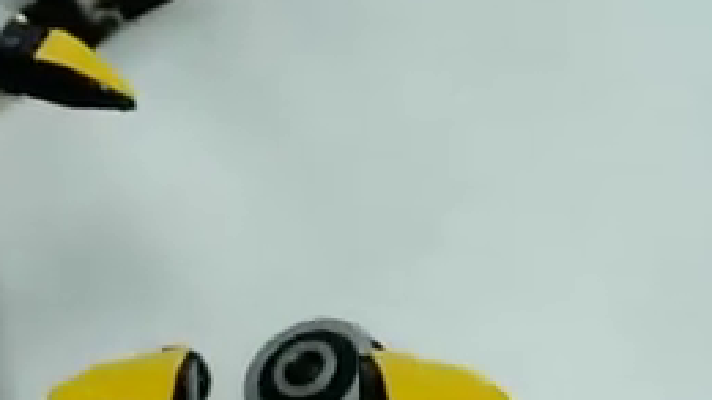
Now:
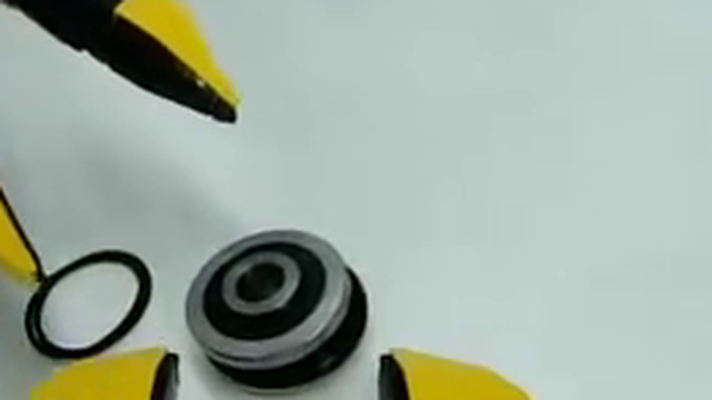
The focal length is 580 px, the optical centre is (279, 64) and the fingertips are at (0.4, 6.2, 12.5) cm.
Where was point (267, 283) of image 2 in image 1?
[310, 368]
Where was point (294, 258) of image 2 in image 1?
[330, 344]
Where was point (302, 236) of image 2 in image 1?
[336, 323]
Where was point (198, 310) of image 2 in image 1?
[254, 395]
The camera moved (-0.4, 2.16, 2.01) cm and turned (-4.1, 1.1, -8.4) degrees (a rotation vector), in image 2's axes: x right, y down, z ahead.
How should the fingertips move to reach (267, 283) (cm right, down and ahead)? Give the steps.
In image 1: (310, 368)
Lens distortion: too large to triangulate
Estimated depth ~ 13.6 cm
Right of the camera ~ -0.3 cm
Down from the camera ~ 5.4 cm
From the fingertips = (right, down, depth) - fingertips = (-0.3, 5.4, 13.6) - (0.4, 6.2, 12.5) = (-0.7, -0.8, 1.1) cm
Between the fingers? maybe
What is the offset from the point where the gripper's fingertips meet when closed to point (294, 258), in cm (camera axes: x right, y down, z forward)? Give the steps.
In image 1: (330, 344)
Lens distortion: too large to triangulate
Estimated depth ~ 14.2 cm
Right of the camera ~ 0.4 cm
Down from the camera ~ 5.0 cm
From the fingertips = (right, down, depth) - fingertips = (0.4, 5.0, 14.2) - (0.4, 6.2, 12.5) = (0.0, -1.2, 1.7) cm
Between the fingers? no
